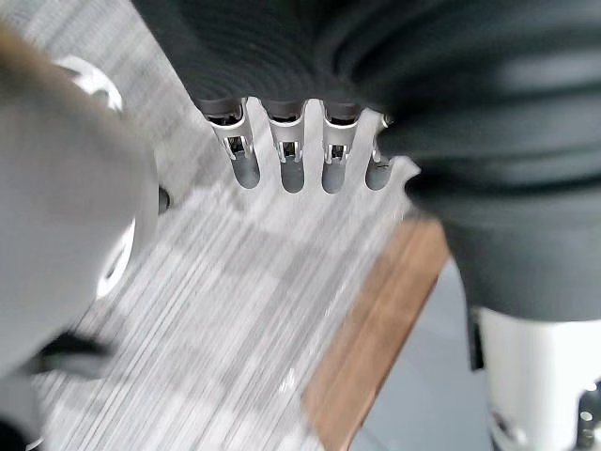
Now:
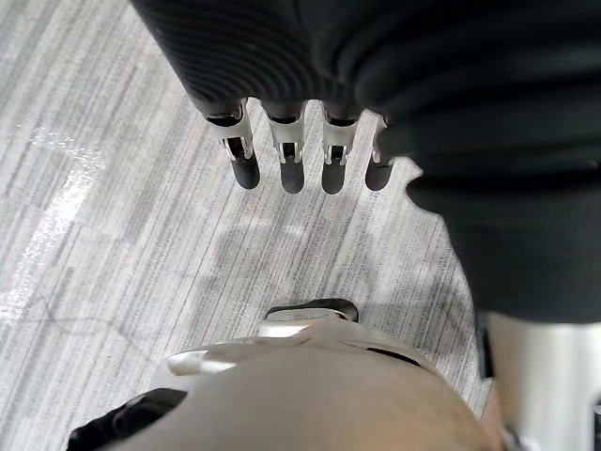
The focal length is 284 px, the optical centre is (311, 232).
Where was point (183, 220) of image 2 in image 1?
[52, 45]
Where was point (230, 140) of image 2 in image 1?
on the gripper
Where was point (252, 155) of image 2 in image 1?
on the gripper
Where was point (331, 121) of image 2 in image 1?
on the gripper
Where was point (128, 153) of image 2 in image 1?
out of view
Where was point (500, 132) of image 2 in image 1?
on the gripper
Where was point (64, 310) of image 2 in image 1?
out of view
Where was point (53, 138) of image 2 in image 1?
out of view
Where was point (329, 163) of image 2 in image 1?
on the gripper
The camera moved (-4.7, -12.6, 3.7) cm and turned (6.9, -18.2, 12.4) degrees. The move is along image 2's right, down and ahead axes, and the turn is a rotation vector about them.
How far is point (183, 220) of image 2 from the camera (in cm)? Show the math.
Same point in image 1: (52, 45)
Lens distortion: small
Without the rotation = (52, 45) rotated by (-6.9, 18.2, -12.4) degrees = (170, 157)
Disparity in y = 157 - 220 = -63 px
Pixels from centre = 157 - 232 = -75 px
Depth = (focal length * move down - pixels from centre * move ahead) / disparity = (284 * (-12.6) - (-75) * 3.7) / (-63) = (-3578.4 - (-277.5)) / (-63) = -3300.9 / (-63) = 52.4 cm
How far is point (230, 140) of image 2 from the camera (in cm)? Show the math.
Same point in image 1: it moves with the camera, so can't triangulate
Estimated depth: about 12.9 cm
